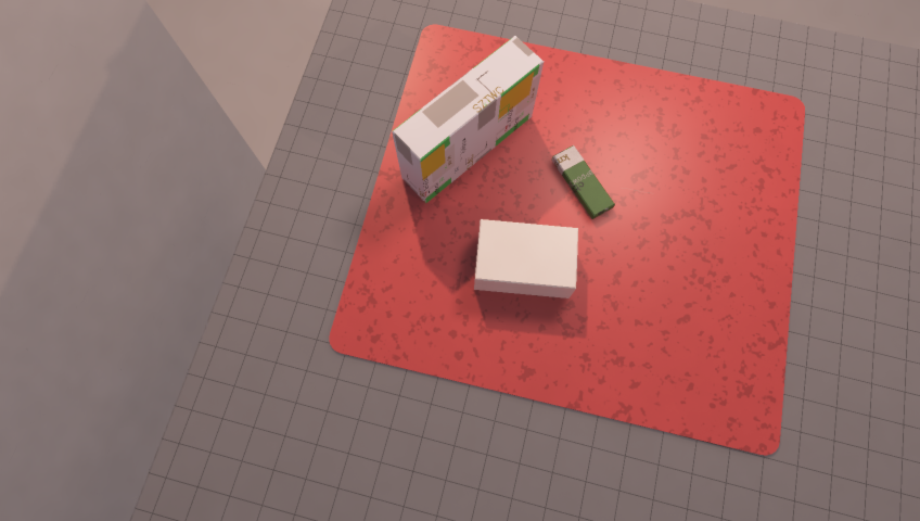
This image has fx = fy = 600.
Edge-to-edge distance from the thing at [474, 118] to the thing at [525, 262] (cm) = 4.3
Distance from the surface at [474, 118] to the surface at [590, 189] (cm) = 10.8
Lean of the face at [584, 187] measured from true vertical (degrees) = 89
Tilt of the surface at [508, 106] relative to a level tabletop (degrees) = 90
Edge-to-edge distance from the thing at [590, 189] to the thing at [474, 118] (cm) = 3.7
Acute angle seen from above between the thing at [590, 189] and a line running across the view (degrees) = 60
